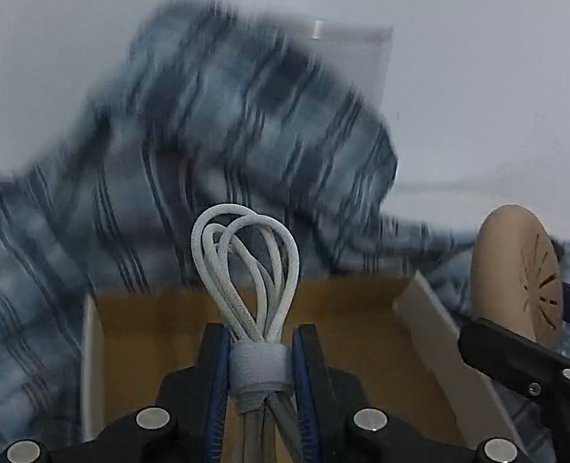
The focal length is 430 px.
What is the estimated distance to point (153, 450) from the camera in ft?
0.231

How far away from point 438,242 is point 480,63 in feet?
0.807

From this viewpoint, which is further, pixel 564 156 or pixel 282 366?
pixel 564 156

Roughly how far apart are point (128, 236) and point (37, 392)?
0.382 feet

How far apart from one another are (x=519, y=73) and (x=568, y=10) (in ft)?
0.408

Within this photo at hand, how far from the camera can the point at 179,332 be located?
0.284 metres

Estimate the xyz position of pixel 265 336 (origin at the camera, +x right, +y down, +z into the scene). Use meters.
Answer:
(-0.006, 0.030, 0.122)

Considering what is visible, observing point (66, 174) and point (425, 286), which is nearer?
point (66, 174)

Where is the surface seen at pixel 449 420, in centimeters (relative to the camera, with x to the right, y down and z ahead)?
(11.7, 13.3, 26.7)

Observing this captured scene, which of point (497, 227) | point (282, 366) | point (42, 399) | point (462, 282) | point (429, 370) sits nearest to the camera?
point (282, 366)

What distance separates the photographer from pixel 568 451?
87 mm

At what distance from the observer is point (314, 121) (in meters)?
0.250

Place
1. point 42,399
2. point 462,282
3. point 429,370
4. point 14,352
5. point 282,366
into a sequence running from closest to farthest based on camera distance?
point 282,366
point 42,399
point 14,352
point 429,370
point 462,282

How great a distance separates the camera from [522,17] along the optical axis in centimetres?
41.2

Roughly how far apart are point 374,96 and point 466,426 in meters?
0.242

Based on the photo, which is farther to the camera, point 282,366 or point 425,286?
point 425,286

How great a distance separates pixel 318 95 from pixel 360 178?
7.1 centimetres

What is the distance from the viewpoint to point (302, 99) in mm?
242

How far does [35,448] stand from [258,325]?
73 mm

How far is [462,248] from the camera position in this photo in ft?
1.158

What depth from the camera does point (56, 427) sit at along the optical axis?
0.196 metres

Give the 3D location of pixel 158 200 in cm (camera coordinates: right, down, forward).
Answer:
(-7.2, -1.8, 23.6)

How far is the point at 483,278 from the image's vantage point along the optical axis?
0.149 meters
